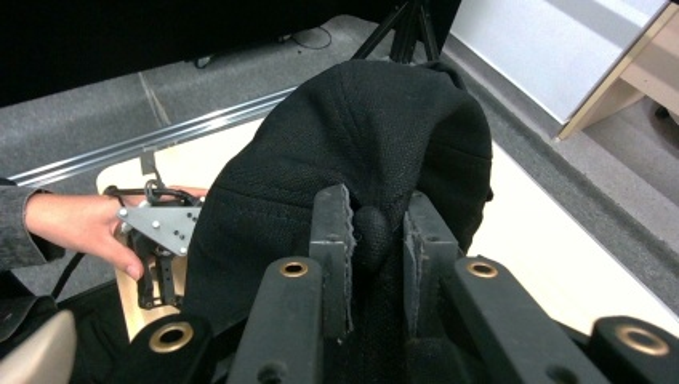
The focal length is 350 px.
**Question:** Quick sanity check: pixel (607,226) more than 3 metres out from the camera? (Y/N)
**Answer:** N

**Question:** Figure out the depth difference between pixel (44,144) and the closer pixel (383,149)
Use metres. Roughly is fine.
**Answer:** 1.2 metres

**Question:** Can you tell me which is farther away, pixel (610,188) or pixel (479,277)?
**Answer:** pixel (610,188)

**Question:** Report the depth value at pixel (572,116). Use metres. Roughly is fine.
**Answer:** 1.4 metres

